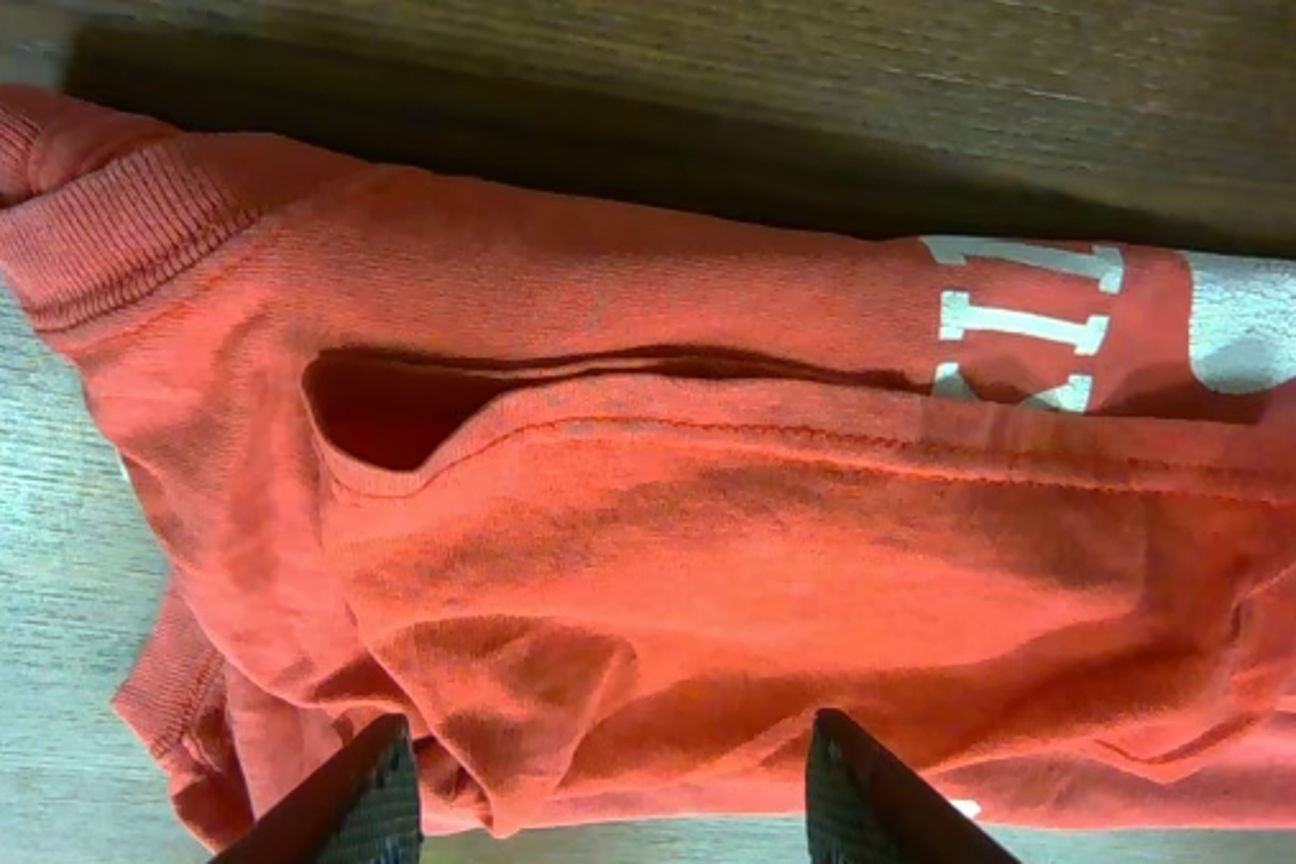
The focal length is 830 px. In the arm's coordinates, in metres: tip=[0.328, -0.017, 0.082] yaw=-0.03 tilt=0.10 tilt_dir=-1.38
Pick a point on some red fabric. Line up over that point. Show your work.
Red fabric: pixel (607, 489)
Spot straight below the gripper: (609, 485)
Gap right in the picture ≈ 0.000 m
Gap up in the picture ≈ -0.001 m
Picture right, in the arm's axes = (cos(yaw), sin(yaw)) = (cos(-0.03), sin(-0.03)) = (1.000, -0.030)
Picture up, in the arm's axes = (-sin(yaw), cos(yaw)) = (0.030, 1.000)
Move = gap right · picture right + gap up · picture up = 0.000 · (1.000, -0.030) + (-0.001) · (0.030, 1.000) = (0.000, -0.001) m
Target = tip + move = (0.328, -0.017) + (0.000, -0.001) = (0.328, -0.018) m
Length of the move = √(0.000² + (-0.001)²) = 0.001 m
Lined up before the move (within 0.02 m)? 0.001 < 0.02, so yes
